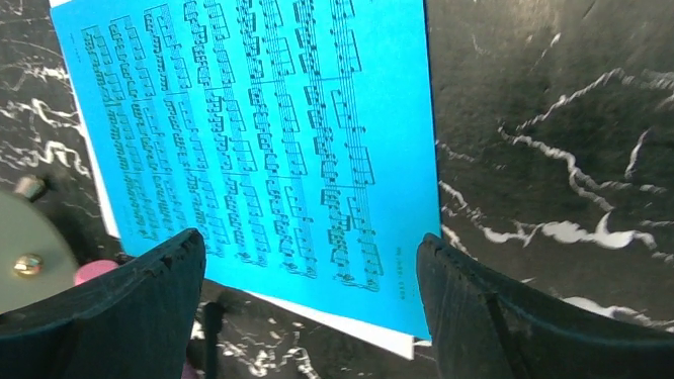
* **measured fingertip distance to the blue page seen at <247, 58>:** 125 millimeters
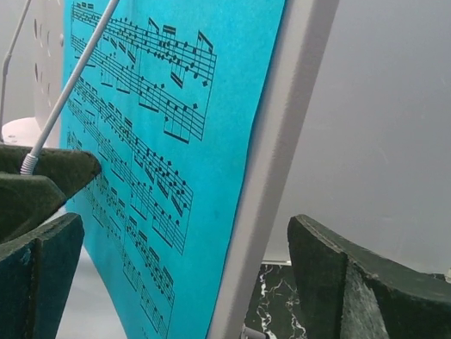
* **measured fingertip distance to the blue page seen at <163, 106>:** 48 millimeters
